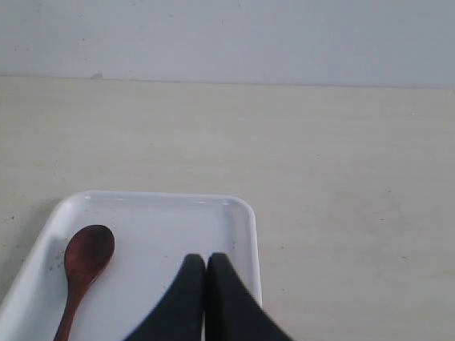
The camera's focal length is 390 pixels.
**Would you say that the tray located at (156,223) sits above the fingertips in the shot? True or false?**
true

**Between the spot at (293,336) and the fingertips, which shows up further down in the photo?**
the spot at (293,336)

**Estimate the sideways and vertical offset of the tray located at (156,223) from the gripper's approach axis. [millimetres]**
left 50 millimetres and down 106 millimetres

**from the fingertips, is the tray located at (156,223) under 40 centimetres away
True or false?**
true

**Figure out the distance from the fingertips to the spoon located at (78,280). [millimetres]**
roughly 227 millimetres

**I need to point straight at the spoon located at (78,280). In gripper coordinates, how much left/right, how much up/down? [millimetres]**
left 103 millimetres and down 116 millimetres

